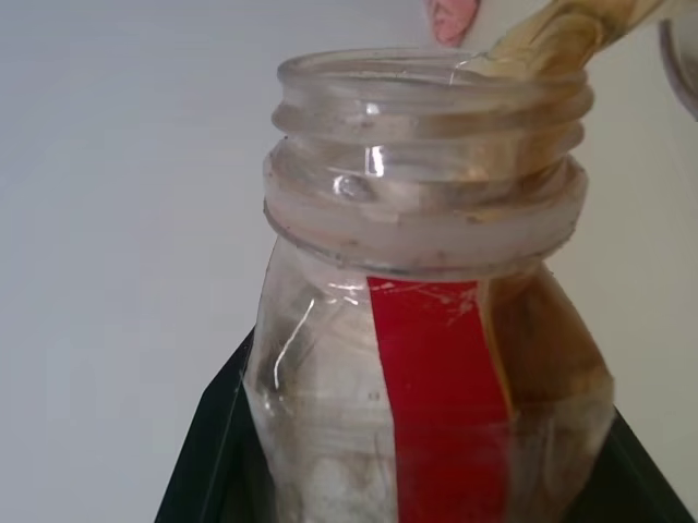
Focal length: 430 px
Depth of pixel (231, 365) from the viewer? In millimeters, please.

About 75 mm

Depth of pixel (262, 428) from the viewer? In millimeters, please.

About 65 mm

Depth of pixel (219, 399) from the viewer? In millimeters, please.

About 70 mm

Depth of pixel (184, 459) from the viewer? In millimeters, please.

About 60 mm

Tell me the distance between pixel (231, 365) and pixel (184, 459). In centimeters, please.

About 1.8 cm

